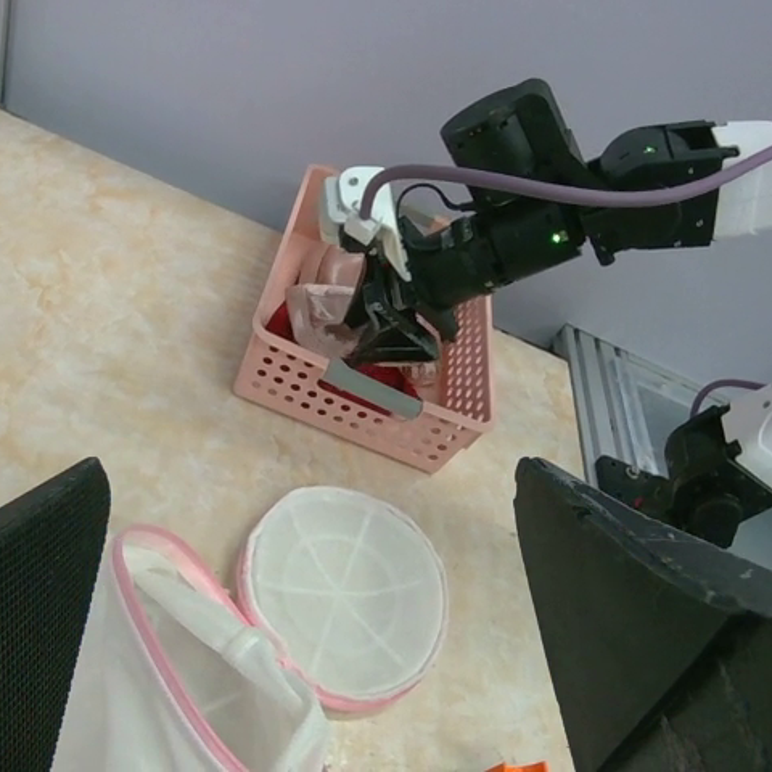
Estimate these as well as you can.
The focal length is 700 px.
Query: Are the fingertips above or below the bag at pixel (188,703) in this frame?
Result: Above.
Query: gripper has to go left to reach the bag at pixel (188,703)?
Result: Yes.
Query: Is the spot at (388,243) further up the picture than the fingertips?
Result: Yes.
